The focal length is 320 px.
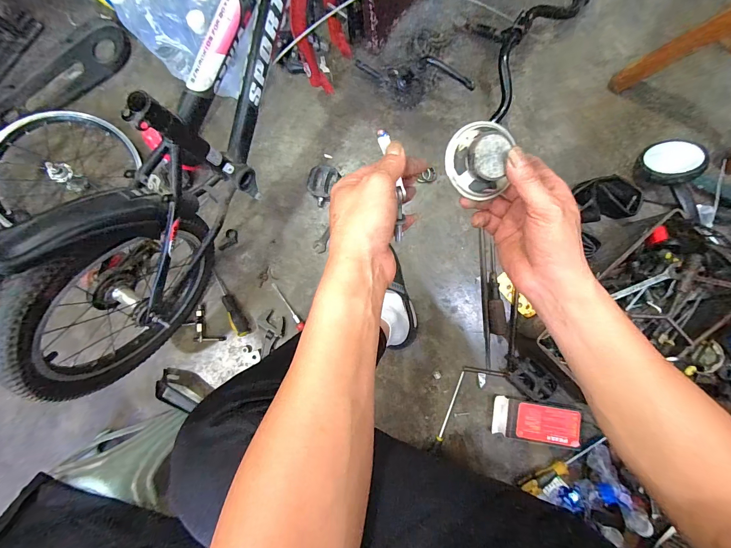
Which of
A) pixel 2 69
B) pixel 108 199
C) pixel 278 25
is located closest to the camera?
pixel 108 199

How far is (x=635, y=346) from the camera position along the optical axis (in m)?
0.28

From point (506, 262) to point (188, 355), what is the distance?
2.421 ft

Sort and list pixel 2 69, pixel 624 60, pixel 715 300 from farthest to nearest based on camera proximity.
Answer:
pixel 2 69, pixel 624 60, pixel 715 300

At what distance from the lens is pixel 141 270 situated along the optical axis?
62.6 centimetres

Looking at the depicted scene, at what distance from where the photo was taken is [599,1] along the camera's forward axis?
0.70m

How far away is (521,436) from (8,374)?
856mm

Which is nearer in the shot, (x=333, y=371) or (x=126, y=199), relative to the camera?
(x=333, y=371)

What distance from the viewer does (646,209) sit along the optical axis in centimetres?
68.0

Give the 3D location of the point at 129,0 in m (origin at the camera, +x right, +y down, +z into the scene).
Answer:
(-0.435, -0.505, 0.595)

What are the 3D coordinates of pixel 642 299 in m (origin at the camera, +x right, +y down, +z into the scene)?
(0.546, 0.050, 0.637)

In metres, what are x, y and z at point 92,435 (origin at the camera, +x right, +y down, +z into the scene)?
(-0.649, 0.385, 0.768)

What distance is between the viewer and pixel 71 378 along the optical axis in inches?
21.24

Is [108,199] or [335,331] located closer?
[335,331]

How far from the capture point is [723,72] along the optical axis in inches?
26.76

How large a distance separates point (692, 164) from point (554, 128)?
0.26m

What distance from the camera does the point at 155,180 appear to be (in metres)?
0.49

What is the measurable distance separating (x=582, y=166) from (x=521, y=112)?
17.9cm

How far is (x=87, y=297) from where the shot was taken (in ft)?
1.78

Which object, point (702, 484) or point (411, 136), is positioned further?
point (411, 136)

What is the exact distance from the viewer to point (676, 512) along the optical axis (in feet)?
0.85

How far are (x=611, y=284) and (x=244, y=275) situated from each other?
2.552 ft

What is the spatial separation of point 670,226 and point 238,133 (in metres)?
0.83
